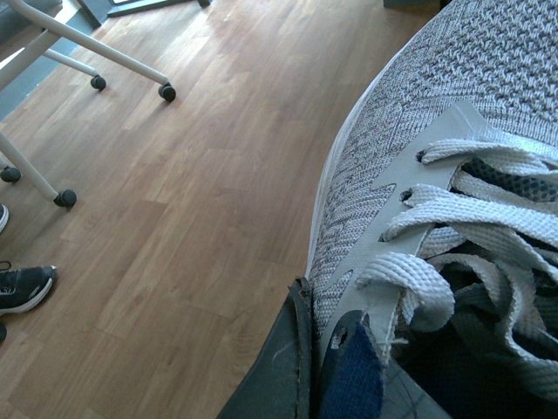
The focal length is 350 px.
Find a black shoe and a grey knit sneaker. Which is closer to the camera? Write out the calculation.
Black shoe: at (22, 288), depth ~ 85.9 cm
Grey knit sneaker: at (418, 148), depth ~ 9.9 cm
Compare the depths: 9.9 < 85.9
Closer to the camera: grey knit sneaker
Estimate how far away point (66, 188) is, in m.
1.15
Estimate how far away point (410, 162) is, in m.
0.10
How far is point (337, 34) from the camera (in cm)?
109.8
